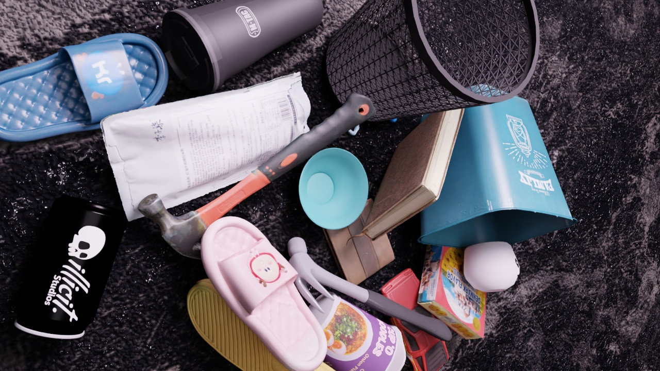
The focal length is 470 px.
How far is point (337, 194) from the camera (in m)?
0.701
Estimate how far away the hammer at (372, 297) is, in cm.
71.7
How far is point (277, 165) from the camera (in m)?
0.620
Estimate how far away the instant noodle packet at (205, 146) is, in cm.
62.4
